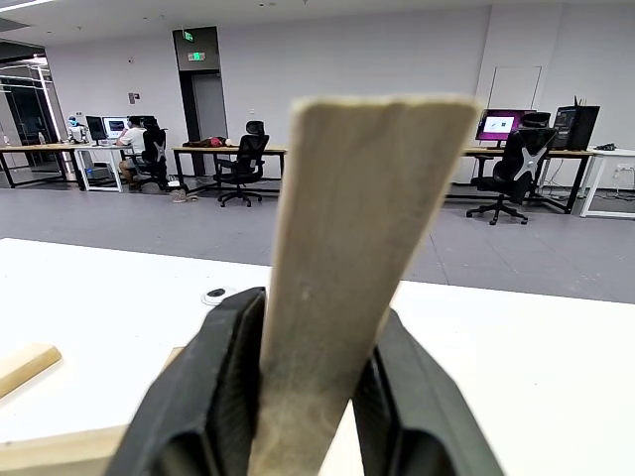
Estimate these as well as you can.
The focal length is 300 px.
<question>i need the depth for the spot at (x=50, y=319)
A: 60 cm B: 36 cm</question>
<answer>B</answer>
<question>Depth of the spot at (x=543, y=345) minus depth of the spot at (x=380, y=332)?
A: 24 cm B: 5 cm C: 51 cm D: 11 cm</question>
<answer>A</answer>
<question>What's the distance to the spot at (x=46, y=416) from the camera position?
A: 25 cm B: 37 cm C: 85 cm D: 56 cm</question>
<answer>A</answer>
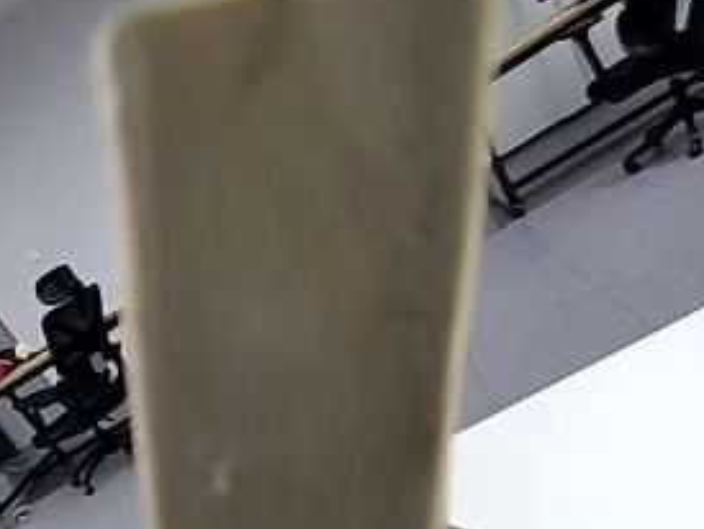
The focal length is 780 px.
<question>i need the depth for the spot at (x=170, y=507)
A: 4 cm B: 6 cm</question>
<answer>B</answer>
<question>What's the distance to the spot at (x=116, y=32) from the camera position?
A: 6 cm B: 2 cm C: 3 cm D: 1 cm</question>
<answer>A</answer>
